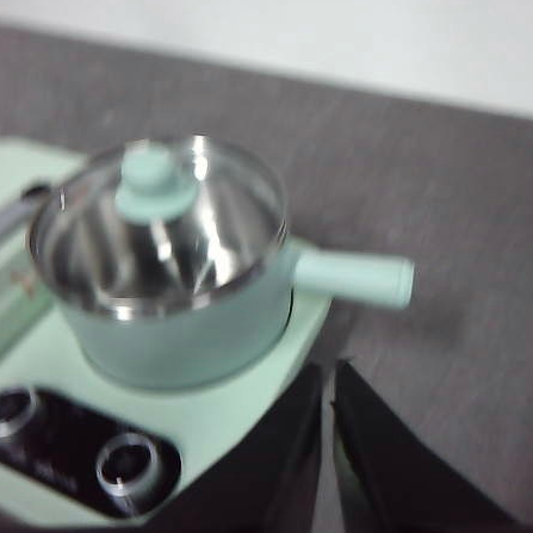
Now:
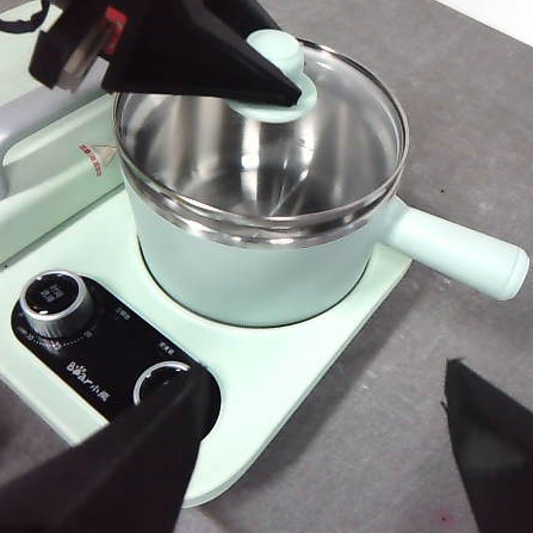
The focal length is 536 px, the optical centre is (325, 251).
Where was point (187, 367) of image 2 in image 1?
[142, 440]
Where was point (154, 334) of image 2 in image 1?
[107, 418]
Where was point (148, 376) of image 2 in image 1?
[107, 456]
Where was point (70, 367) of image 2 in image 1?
[38, 467]
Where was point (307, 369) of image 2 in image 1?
[255, 410]
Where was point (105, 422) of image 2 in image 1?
[79, 506]
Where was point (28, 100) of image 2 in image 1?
out of view
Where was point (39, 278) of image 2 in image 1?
out of view
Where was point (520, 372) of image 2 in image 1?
[456, 366]
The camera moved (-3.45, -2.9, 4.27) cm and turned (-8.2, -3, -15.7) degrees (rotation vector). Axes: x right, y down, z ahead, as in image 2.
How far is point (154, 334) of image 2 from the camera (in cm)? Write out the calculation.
In image 1: (107, 418)
Lens distortion: small
Without the rotation = (107, 418) rotated by (8.2, 3, 15.7) degrees = (119, 278)
Disparity in y = 278 − 334 = -56 px
Pixels from centre = 278 − 251 = 27 px
Depth = (focal length × move down − pixels from centre × move ahead) ÷ disparity = (536 × (-2.9) − 27 × 4.27) ÷ (-56) = (-1554.4 − 115.29) ÷ (-56) = -1669.69 ÷ (-56) = 29.8 cm
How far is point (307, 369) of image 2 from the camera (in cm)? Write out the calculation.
In image 1: (255, 410)
Lens distortion: small
Without the rotation = (255, 410) rotated by (8.2, 3, 15.7) degrees = (256, 310)
Disparity in y = 310 − 369 = -59 px
Pixels from centre = 310 − 251 = 59 px
Depth = (focal length × move down − pixels from centre × move ahead) ÷ disparity = (536 × (-2.9) − 59 × 4.27) ÷ (-59) = (-1554.4 − 251.93) ÷ (-59) = -1806.33 ÷ (-59) = 30.6 cm
